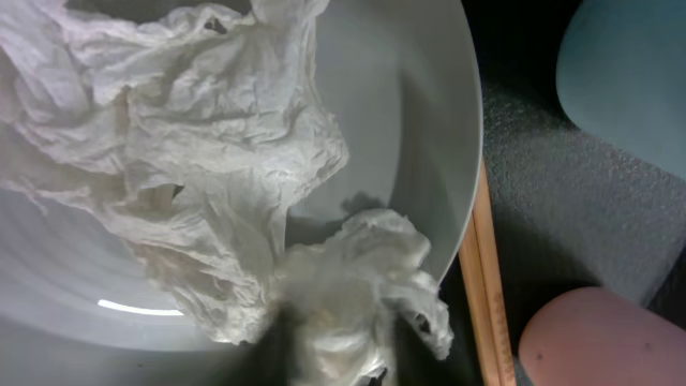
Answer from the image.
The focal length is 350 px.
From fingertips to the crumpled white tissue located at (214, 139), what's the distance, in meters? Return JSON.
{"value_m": 0.058}
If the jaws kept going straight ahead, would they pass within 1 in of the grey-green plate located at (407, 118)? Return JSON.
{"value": false}
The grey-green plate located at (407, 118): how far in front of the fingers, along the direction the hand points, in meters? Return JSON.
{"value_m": 0.044}
